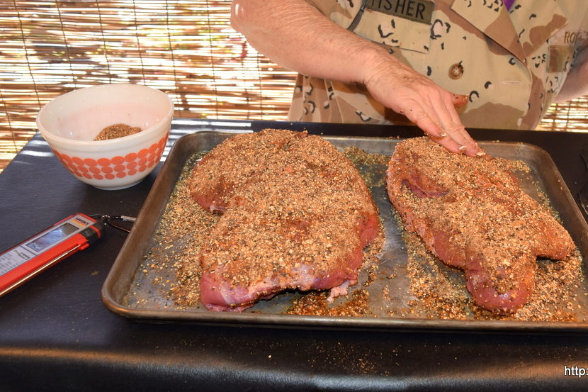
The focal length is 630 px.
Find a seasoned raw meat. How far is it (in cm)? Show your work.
Location: (280, 218)
Edges: (202, 264), (358, 174)
Apparent span = √((358 - 202)² + (264 - 174)²) = 180 px
Actual span ≈ 18.3 cm
Depth = focal length · actual span / apparent span = 630 · 18.3 / 180 = 64.0 cm
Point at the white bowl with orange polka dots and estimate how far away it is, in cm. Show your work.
Location: (102, 114)
Edges: (41, 132), (168, 131)
Apparent span = √((168 - 41)² + (132 - 131)²) = 127 px
Actual span ≈ 14.7 cm
Depth = focal length · actual span / apparent span = 630 · 14.7 / 127 = 72.9 cm
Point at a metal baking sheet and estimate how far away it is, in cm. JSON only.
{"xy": [388, 266], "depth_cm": 63.8}
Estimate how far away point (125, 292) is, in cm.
59.3
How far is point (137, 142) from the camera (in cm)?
69.8
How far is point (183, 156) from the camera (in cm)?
78.8
